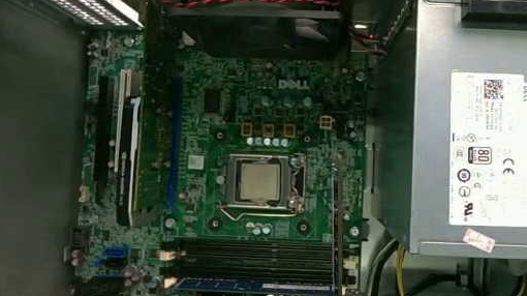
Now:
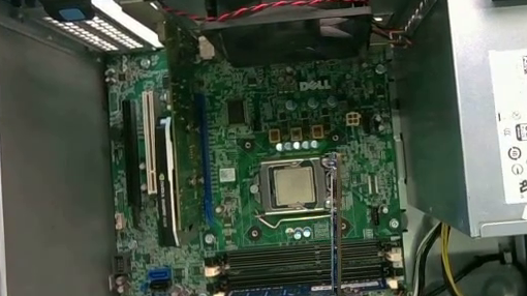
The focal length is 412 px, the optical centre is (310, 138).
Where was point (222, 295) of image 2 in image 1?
[174, 280]
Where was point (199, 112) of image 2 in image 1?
[175, 96]
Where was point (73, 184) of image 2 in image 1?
[39, 152]
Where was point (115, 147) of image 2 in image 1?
[88, 121]
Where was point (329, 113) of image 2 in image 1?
[304, 113]
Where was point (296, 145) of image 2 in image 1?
[266, 141]
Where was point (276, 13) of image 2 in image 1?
[246, 7]
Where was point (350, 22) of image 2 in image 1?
[325, 25]
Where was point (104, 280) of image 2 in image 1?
[59, 252]
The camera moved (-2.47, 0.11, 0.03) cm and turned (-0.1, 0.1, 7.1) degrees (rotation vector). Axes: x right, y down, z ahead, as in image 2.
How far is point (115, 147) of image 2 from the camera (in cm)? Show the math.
Same point in image 1: (88, 121)
Lens distortion: small
Corrected for the turn = (88, 121) rotated by (0.1, -0.1, -7.1) degrees = (87, 148)
Disparity in x = 87 - 115 = -28 px
Pixels from centre = 87 - 310 = -223 px
Depth = (focal length * move right - pixels from centre * move ahead) / disparity = (412 * (-2.47) - (-223) * 0.03) / (-28) = (-1017.64 - (-6.69)) / (-28) = -1010.95 / (-28) = 36.1 cm
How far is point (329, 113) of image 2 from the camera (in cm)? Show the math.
Same point in image 1: (304, 113)
Lens distortion: small
Corrected for the turn = (304, 113) rotated by (0.1, -0.1, -7.1) degrees = (300, 113)
Disparity in x = 300 - 329 = -29 px
Pixels from centre = 300 - 310 = -10 px
Depth = (focal length * move right - pixels from centre * move ahead) / disparity = (412 * (-2.47) - (-10) * 0.03) / (-29) = (-1017.64 - (-0.3)) / (-29) = -1017.34 / (-29) = 35.1 cm
